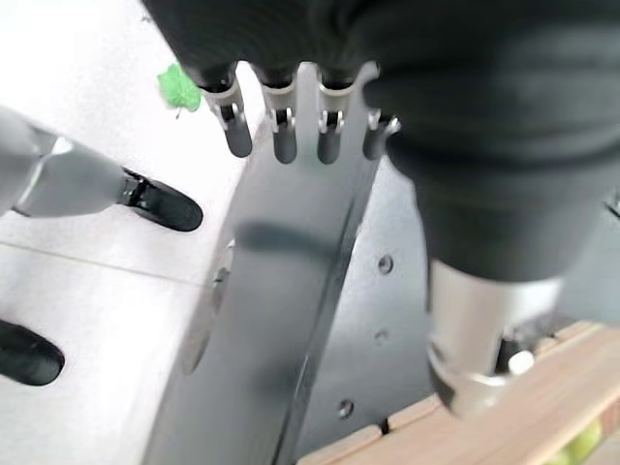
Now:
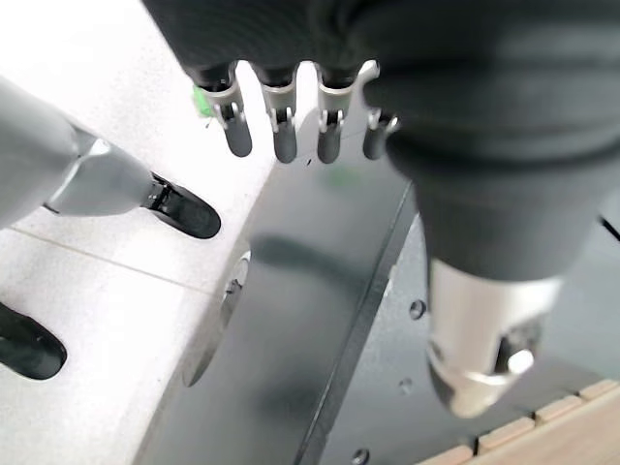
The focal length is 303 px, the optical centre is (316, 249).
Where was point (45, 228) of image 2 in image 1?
[24, 237]
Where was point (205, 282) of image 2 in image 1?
[194, 274]
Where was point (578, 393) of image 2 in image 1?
[554, 335]
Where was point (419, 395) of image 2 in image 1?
[397, 346]
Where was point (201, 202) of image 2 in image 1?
[180, 195]
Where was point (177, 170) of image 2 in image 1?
[153, 165]
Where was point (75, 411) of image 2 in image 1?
[79, 413]
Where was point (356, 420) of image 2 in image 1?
[337, 373]
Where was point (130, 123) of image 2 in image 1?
[97, 121]
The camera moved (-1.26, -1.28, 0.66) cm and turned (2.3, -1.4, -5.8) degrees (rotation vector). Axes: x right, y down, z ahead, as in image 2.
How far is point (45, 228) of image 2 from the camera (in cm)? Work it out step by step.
In image 1: (24, 237)
Lens distortion: small
Without the rotation = (24, 237) rotated by (-2.3, 1.4, 5.8) degrees = (41, 221)
Parallax in y = 221 - 228 = -7 px, too small to triangulate
Depth ≈ 48.2 cm
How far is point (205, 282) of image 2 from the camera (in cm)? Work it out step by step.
In image 1: (194, 274)
Lens distortion: small
Without the rotation = (194, 274) rotated by (-2.3, 1.4, 5.8) degrees = (200, 274)
Parallax in y = 274 - 282 = -8 px, too small to triangulate
Depth ≈ 57.8 cm
